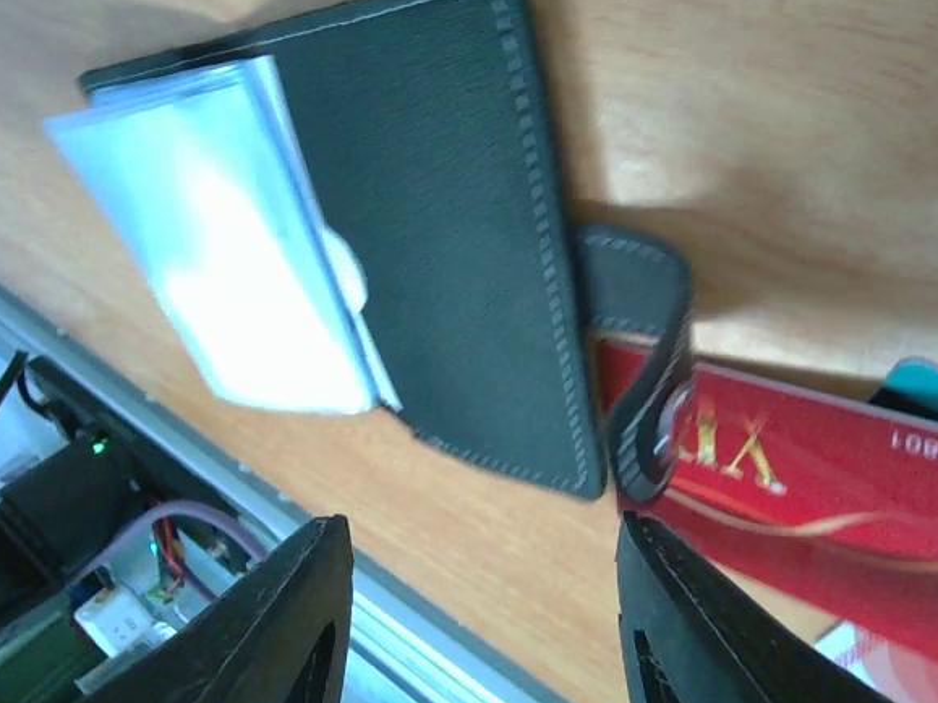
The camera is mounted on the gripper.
approach-axis distance from the fingertips to the red VIP card near (861, 507): 1.4 centimetres
the red VIP card near (861, 507) sideways correction: Right by 6.5 centimetres
gripper approach offset of the card holder near (413, 86): 5.0 centimetres
L/R of the card holder near (413, 86) w.r.t. gripper: Left
